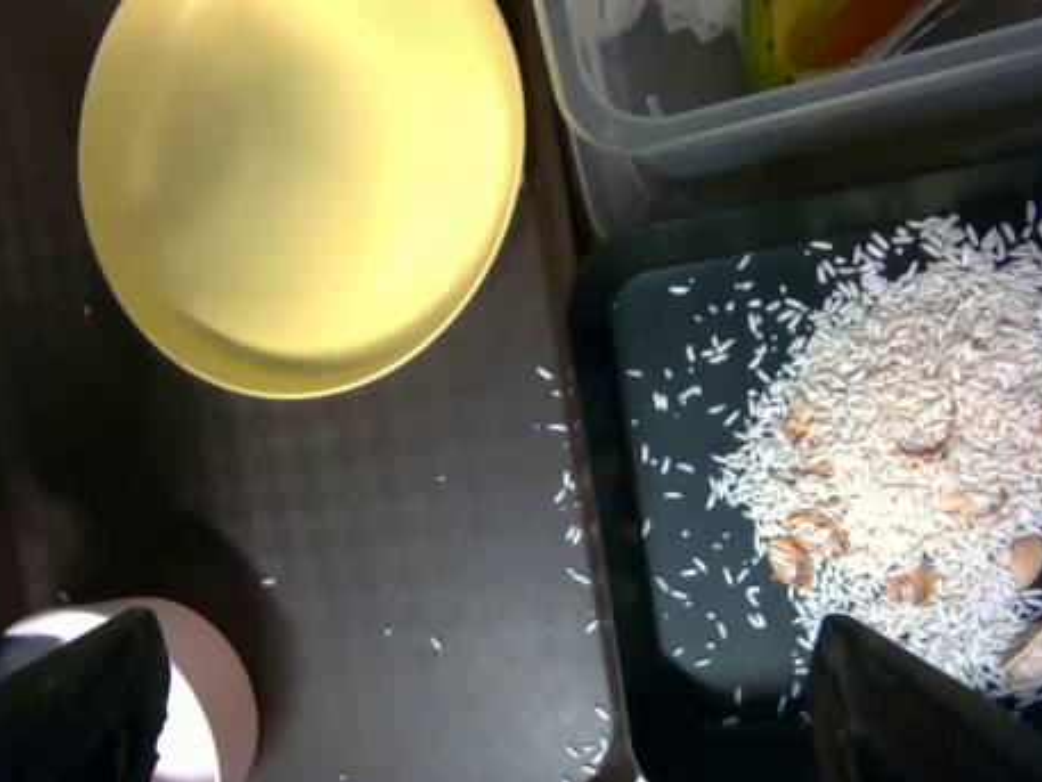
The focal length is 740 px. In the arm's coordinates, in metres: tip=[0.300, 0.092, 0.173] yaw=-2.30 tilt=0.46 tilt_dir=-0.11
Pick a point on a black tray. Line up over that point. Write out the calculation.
Black tray: at (730, 771)
Where the gripper would land: (621, 476)
Gap right in the image: about 0.040 m
Gap up in the image: about -0.102 m
Image right, in the arm's axes = (cos(yaw), sin(yaw)) = (cos(-2.30), sin(-2.30)) = (-0.666, -0.746)
Image up, in the arm's axes = (-sin(yaw), cos(yaw)) = (0.746, -0.666)
Move = gap right * image right + gap up * image up = 0.040 * (-0.666, -0.746) + (-0.102) * (0.746, -0.666) = (-0.103, 0.038) m
New position = tip + move = (0.300, 0.092) + (-0.103, 0.038) = (0.197, 0.130) m
Length of the move = sqrt((-0.103)^2 + 0.038^2) = 0.110 m
Lined up before moving (within 0.02 m)? 0.110 >= 0.02, so no
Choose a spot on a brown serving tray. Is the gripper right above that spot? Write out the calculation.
Brown serving tray: at (178, 491)
Where the gripper would land: (621, 476)
Gap right in the image: about -0.190 m
Gap up in the image: about -0.016 m
Image right, in the arm's axes = (cos(yaw), sin(yaw)) = (cos(-2.30), sin(-2.30)) = (-0.666, -0.746)
Image up, in the arm's axes = (-sin(yaw), cos(yaw)) = (0.746, -0.666)
Move = gap right * image right + gap up * image up = -0.190 * (-0.666, -0.746) + (-0.016) * (0.746, -0.666) = (0.115, 0.152) m
New position = tip + move = (0.300, 0.092) + (0.115, 0.152) = (0.415, 0.244) m
Length of the move = sqrt(0.115^2 + 0.152^2) = 0.191 m
Lined up (within 0.02 m)? 0.191 >= 0.02, so no
